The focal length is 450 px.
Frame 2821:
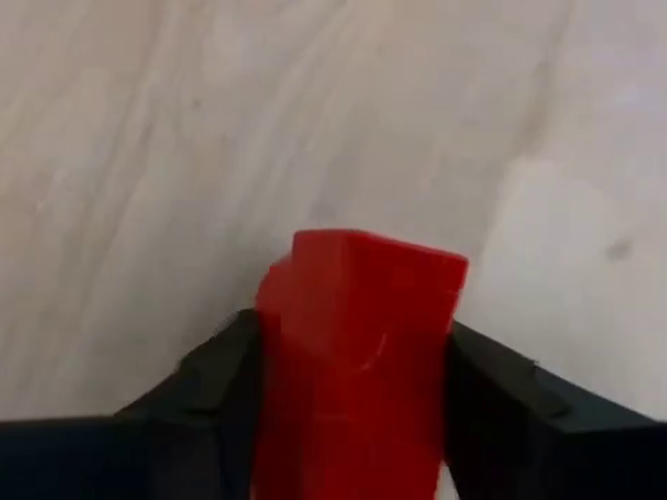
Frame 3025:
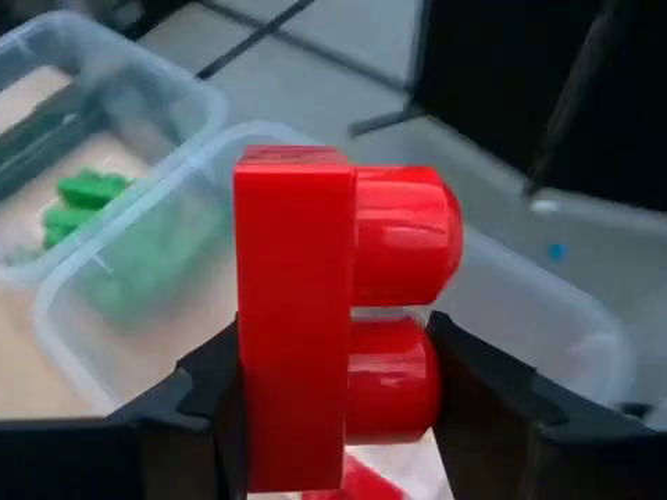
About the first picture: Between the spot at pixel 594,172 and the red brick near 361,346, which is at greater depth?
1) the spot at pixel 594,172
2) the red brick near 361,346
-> 1
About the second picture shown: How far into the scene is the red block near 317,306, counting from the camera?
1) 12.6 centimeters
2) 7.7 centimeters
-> 2
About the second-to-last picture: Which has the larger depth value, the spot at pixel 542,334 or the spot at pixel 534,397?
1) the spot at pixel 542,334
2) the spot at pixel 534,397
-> 1
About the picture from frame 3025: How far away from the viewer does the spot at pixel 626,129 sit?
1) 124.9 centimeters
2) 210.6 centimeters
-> 1
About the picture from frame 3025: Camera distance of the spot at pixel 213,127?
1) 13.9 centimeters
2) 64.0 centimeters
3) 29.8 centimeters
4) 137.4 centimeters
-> 3
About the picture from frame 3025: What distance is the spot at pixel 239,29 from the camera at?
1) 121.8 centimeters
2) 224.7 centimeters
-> 2
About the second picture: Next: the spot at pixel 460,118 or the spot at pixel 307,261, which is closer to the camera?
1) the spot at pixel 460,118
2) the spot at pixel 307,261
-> 2
